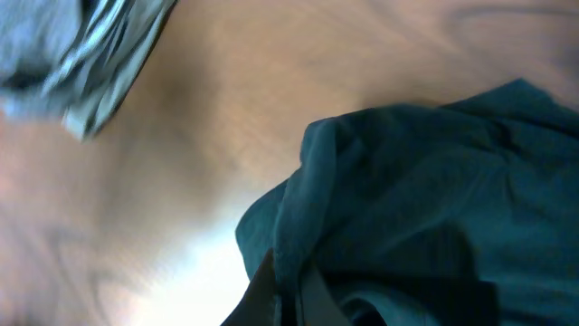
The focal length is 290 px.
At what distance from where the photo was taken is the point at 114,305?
0.36 metres

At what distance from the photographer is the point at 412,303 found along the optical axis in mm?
253

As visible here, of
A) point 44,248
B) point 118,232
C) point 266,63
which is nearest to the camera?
point 266,63

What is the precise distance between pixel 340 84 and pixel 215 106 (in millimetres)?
149

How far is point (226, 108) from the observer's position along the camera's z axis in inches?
13.72

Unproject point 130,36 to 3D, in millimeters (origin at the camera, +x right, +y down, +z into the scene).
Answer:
(-195, -156, 363)

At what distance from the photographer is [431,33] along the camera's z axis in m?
0.29

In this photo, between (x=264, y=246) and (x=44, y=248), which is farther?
(x=44, y=248)

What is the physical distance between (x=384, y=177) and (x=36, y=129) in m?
0.49

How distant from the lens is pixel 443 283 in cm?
25.9

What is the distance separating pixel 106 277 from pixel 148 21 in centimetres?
32.9

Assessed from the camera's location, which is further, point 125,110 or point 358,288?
point 125,110

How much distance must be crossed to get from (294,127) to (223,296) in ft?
0.66

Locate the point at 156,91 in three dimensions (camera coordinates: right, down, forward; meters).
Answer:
(-0.169, -0.092, 0.380)

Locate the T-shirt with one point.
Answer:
[425, 199]

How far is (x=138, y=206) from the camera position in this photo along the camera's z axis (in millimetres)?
366

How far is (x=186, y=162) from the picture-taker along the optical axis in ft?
1.16

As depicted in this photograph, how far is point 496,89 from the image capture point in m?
0.27
